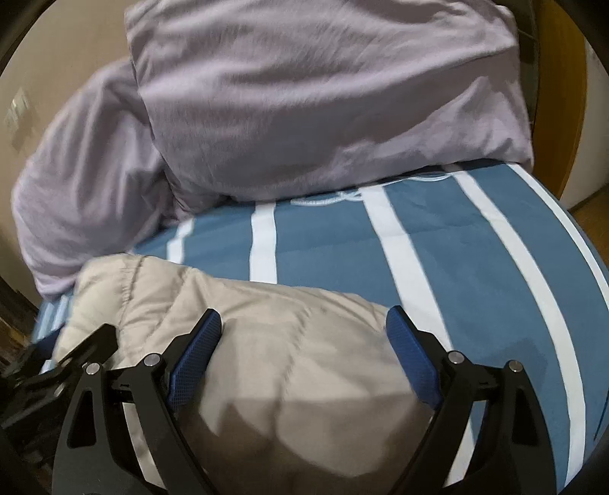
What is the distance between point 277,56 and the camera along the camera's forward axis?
0.580ft

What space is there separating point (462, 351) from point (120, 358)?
23.2 cm

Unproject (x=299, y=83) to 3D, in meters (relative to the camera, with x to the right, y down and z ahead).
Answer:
(-0.003, -0.169, 0.195)

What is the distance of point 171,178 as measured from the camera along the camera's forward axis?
29.9 cm

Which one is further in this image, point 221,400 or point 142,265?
point 142,265

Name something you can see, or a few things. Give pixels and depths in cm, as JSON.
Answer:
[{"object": "blue-and-white striped sheet", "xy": [476, 274], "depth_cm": 16.8}]

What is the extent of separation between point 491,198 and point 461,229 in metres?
0.08

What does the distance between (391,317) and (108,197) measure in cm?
40.1

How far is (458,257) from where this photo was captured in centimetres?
18.5

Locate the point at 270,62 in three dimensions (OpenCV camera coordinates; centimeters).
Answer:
(-3.2, -18.8, 18.0)

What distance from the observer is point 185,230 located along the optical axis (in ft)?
1.05

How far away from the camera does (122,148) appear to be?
0.834ft

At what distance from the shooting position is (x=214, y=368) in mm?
89

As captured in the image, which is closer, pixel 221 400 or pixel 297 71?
pixel 221 400

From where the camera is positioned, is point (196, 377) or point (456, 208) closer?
point (196, 377)

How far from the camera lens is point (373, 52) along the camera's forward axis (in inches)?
7.21

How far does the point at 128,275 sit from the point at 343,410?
14.6 cm

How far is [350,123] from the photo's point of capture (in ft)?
0.73
